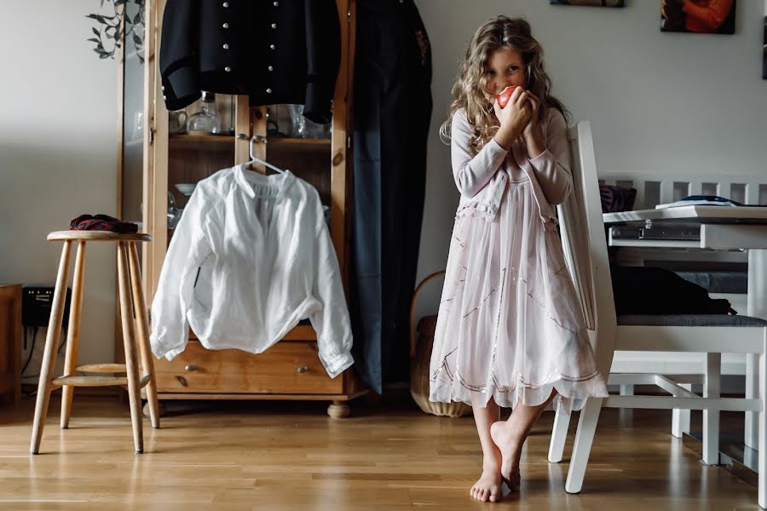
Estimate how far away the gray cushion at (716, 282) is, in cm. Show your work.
Edges: (677, 274), (747, 274)
Physical size across the view ≈ 26.3 cm
Apparent size = 747 − 677 = 70 px
Focal length ≈ 740 px
Distance from the camera = focal length × physical size ÷ apparent size = 740 × 26.3 ÷ 70 = 278.0 cm
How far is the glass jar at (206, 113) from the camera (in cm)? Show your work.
Edges: (205, 92), (205, 134)
Physical size across the view ≈ 14.5 cm
Apparent size = 134 − 92 = 42 px
Distance from the camera = focal length × physical size ÷ apparent size = 740 × 14.5 ÷ 42 = 255.5 cm
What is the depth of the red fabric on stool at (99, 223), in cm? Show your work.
Edges: (70, 221), (138, 226)
Physical size across the view ≈ 19.6 cm
Apparent size = √((138 − 70)² + (226 − 221)²) = 68 px
Distance from the camera = focal length × physical size ÷ apparent size = 740 × 19.6 ÷ 68 = 213.3 cm
